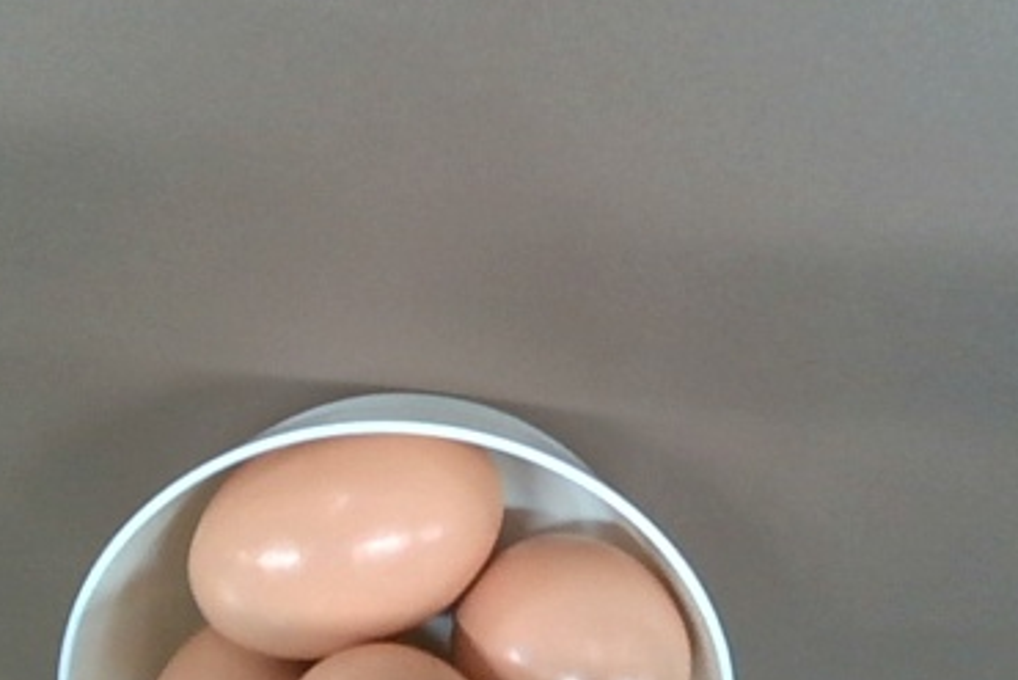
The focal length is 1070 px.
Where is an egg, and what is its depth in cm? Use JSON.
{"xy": [339, 540], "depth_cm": 18.1}
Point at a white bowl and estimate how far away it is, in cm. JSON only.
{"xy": [130, 618], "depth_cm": 19.7}
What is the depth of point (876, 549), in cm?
22.5
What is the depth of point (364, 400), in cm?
20.6
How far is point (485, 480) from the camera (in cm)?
19.6
